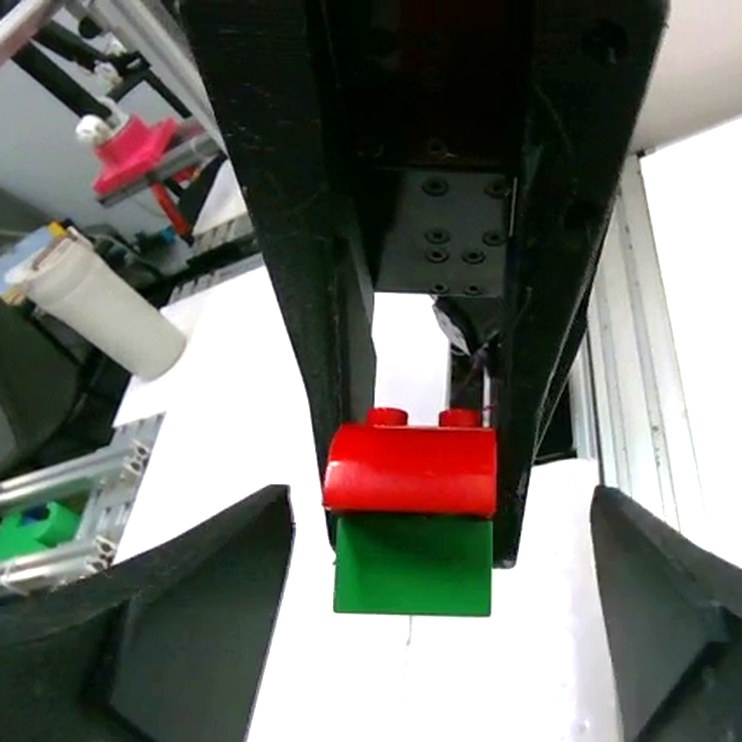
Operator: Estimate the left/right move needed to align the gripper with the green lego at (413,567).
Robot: 0.005 m left, more or less.
